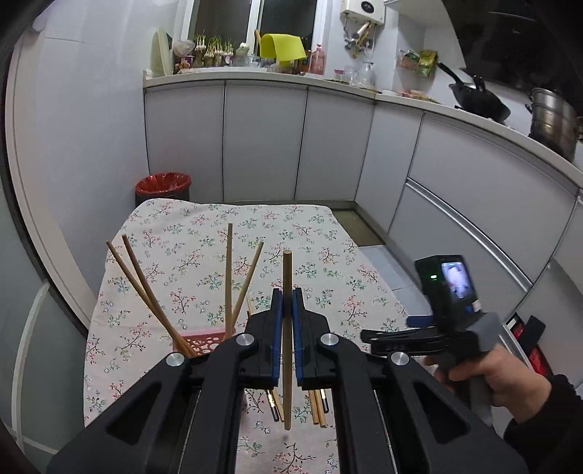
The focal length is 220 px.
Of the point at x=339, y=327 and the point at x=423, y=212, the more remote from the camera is the point at x=423, y=212.
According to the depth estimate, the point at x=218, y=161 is 41.2 inches from the camera.
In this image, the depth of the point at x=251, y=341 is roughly 3.0 inches.
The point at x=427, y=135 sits 28.8 inches from the camera.
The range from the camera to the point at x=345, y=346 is 2.9 inches.
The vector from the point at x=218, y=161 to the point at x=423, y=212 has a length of 39.2 inches.
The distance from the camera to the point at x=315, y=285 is 17.7 inches.
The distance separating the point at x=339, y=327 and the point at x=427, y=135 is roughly 33.8 inches.
